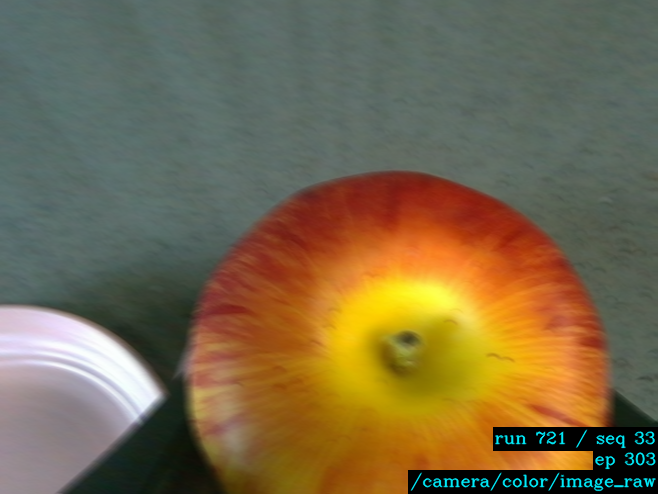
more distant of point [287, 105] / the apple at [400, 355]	point [287, 105]
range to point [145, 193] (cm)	27
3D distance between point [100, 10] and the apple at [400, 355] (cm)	43
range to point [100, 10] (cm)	37
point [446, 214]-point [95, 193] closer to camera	point [446, 214]
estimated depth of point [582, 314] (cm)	7
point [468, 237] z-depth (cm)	7
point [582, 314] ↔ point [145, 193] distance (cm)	26
